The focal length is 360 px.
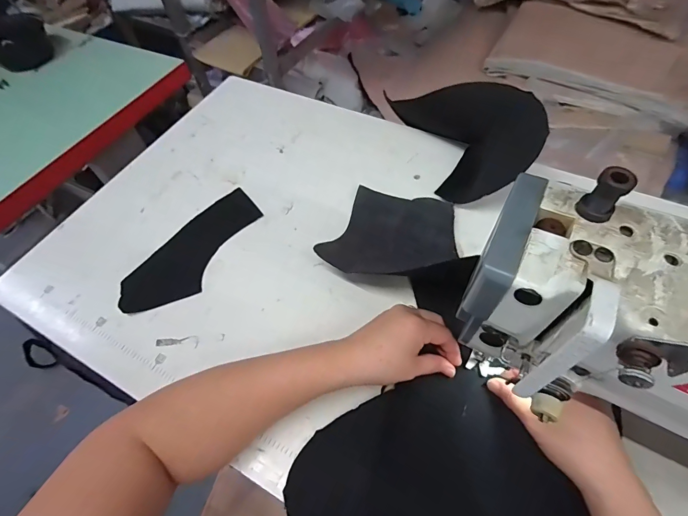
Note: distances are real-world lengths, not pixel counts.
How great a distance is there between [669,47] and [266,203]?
4.891 ft

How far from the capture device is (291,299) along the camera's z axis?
1.445ft

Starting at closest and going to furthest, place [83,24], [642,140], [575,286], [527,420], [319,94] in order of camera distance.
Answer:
1. [575,286]
2. [527,420]
3. [642,140]
4. [319,94]
5. [83,24]

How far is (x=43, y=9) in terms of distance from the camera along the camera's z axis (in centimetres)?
163.8

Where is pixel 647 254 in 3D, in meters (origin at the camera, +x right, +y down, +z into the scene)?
(0.154, -0.002, 0.184)

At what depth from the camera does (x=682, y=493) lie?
31.5 cm

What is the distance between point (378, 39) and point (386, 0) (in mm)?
295

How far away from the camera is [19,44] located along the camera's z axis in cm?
70.2

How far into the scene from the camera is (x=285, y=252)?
478 millimetres

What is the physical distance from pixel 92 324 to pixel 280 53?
895 millimetres

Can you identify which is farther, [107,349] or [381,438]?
[107,349]

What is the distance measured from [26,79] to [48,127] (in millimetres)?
132

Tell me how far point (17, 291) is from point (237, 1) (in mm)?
997

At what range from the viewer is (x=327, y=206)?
51.2 cm

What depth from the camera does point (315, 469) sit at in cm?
33.9

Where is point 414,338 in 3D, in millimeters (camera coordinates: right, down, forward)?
(67, 76, 342)

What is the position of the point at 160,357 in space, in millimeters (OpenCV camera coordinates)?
(-208, 113, 412)

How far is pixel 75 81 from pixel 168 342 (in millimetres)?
764

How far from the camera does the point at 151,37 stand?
1.478m

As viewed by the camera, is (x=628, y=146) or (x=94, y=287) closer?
(x=94, y=287)

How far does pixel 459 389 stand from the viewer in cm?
36.7

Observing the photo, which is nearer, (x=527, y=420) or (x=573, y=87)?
(x=527, y=420)

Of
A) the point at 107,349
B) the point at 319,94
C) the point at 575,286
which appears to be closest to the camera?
the point at 575,286
